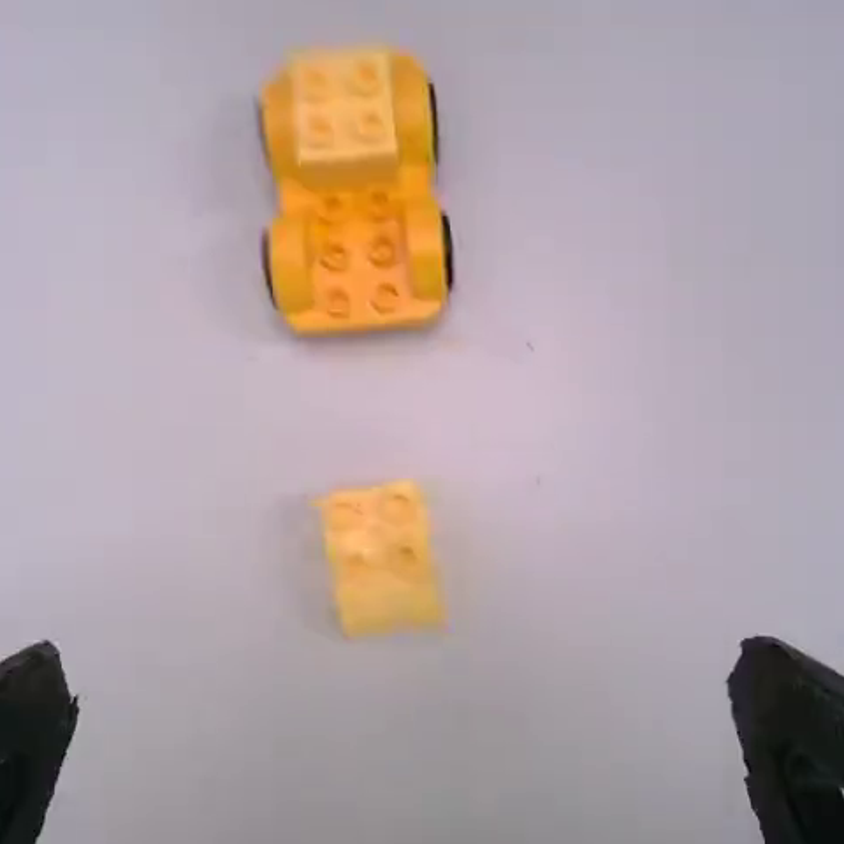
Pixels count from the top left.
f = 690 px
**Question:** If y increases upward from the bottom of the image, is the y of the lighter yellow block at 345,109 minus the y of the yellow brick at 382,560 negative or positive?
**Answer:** Positive

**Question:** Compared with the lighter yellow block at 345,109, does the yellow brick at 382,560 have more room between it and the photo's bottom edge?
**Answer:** No

